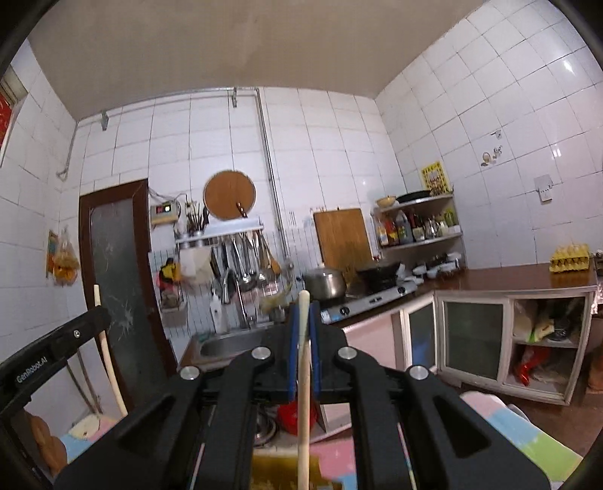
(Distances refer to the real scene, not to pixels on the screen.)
Straight-line distance, the spot at pixel [302, 141] to the spot at pixel [322, 185]: 0.4 m.
Comparing how far the spot at pixel [230, 303] and the spot at pixel [322, 185] are from the camera, the nearer is the spot at pixel [230, 303].
The image puts the spot at pixel [236, 138] at a depth of 1.6 m.
From where the picture was taken, the spot at pixel [199, 303] is about 1.4 m away.
In the comparison between the spot at pixel [400, 189] and the spot at pixel [302, 141], the closer to the camera is the spot at pixel [302, 141].
From the lens, the spot at pixel [232, 283] is about 1.4 m away.
The Euclidean distance from the spot at pixel [199, 303] to the spot at pixel [400, 189] measures 2.0 m.
In the real scene, the spot at pixel [236, 138] and the spot at pixel [230, 303] are separated by 1.2 m, point to point.
